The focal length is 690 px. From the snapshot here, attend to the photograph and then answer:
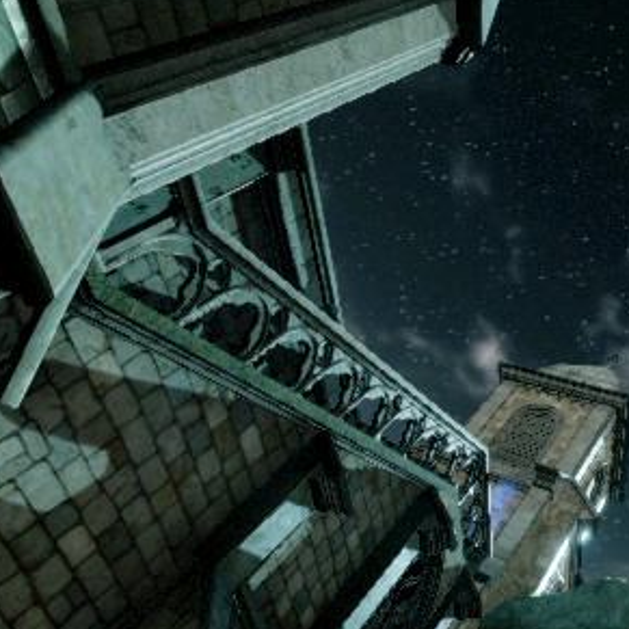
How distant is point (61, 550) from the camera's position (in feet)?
23.0

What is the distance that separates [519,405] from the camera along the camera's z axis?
2651cm

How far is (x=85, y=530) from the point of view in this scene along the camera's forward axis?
23.5ft

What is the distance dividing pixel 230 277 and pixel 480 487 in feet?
30.0

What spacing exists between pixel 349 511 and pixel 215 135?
5.21 metres

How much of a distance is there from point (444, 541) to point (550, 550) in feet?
32.9

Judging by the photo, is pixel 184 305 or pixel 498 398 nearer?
pixel 184 305

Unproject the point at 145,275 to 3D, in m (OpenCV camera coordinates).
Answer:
(-2.24, -0.45, 10.36)

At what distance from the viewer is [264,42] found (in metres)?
6.70

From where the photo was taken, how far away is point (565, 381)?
2665cm

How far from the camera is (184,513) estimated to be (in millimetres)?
8145

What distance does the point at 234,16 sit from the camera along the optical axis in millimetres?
6633

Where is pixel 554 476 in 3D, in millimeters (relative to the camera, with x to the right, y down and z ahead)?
(7803, 5282, 20977)

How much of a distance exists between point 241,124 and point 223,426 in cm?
354

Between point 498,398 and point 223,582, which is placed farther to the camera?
point 498,398

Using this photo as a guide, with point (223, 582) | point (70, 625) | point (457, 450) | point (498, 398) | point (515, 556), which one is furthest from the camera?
point (498, 398)

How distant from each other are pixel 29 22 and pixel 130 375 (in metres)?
3.25

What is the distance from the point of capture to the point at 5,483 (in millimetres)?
6471

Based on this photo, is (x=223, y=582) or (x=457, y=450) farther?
(x=457, y=450)

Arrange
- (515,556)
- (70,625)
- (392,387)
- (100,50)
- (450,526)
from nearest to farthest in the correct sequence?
(100,50) < (70,625) < (392,387) < (450,526) < (515,556)

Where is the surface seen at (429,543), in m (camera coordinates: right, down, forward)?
(2.10, 4.19, 11.97)

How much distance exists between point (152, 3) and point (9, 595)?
17.3ft

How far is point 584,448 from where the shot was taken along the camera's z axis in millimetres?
23562
